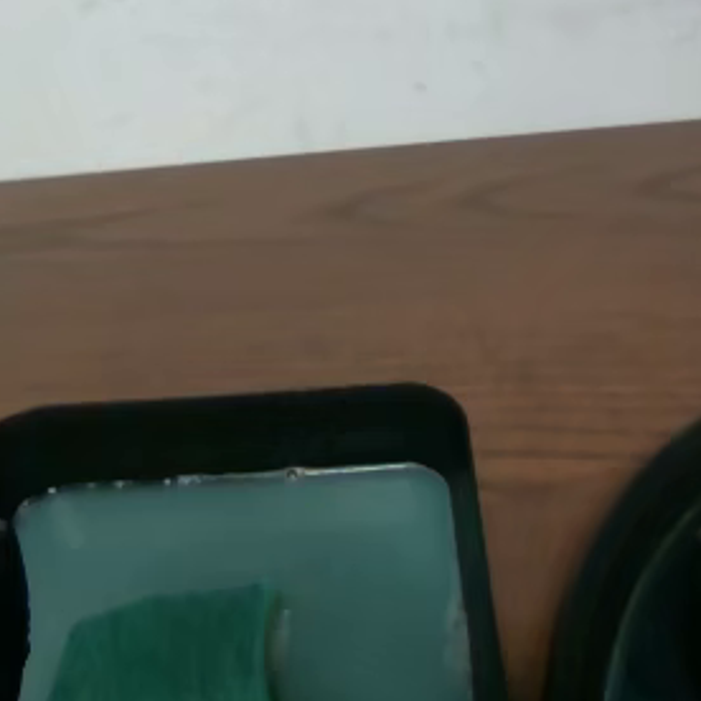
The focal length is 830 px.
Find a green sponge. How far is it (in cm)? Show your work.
Pixel: (161, 669)
Opposite edges: (62, 657), (265, 657)
Size in the image = 265 - 62 = 203 px
Physical size ≈ 6.0 cm
Depth = focal length * physical size / size in the image = 830 * 6.0 / 203 = 24.5 cm
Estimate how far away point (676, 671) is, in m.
0.247
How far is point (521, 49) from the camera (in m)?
0.574
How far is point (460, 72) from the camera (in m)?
0.582
